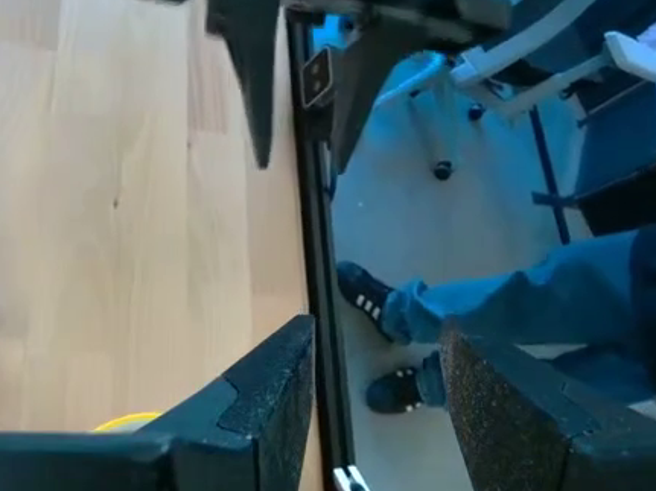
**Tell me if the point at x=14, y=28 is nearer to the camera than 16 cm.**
no

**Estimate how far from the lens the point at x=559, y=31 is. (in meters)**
Somewhere near 1.293 m.

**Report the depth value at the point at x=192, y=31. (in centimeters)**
Around 42.2 cm.

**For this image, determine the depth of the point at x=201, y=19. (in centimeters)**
Close to 43.1 cm.

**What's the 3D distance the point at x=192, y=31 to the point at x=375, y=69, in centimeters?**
My estimate is 24.8 cm.

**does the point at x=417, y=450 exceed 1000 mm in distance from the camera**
yes

